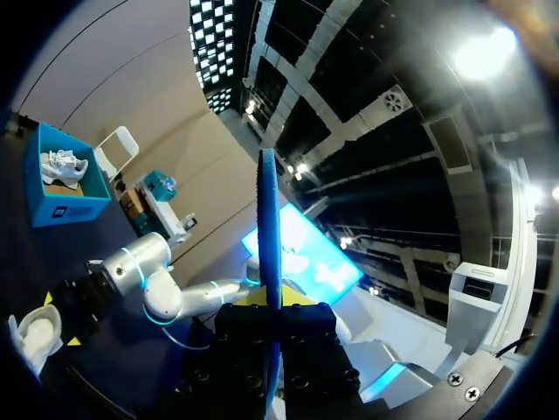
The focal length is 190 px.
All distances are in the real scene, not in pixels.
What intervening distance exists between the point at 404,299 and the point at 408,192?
15.842ft

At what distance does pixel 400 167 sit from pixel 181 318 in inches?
190.93

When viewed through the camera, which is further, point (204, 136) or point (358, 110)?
point (358, 110)

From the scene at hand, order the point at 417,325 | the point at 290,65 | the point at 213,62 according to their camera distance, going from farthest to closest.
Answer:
1. the point at 213,62
2. the point at 290,65
3. the point at 417,325

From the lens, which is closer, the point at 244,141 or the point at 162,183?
the point at 162,183

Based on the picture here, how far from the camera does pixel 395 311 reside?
208.6 cm

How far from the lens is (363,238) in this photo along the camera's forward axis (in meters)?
6.285

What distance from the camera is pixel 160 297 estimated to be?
310 mm

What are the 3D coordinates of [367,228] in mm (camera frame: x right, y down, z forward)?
(3115, 501, 5903)

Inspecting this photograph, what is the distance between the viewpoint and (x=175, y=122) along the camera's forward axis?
2157 millimetres

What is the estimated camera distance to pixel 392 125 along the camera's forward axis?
10.524 feet

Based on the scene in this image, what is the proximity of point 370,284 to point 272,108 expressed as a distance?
8104 millimetres

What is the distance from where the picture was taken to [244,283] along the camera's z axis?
1.776ft

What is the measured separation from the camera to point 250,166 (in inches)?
90.45

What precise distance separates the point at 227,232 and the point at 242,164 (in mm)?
890

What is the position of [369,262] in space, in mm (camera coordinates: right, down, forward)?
(3622, 1870, 6472)

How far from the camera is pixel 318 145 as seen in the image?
5483 mm

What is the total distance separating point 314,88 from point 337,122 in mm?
1168

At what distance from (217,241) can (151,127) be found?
1.841 metres

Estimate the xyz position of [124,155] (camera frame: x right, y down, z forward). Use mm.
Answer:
(-1840, -709, 1566)

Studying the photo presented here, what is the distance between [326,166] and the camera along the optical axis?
590.1 centimetres

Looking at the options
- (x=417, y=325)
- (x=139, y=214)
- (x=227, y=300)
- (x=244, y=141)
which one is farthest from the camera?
(x=244, y=141)

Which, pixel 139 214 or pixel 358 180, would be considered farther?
pixel 358 180
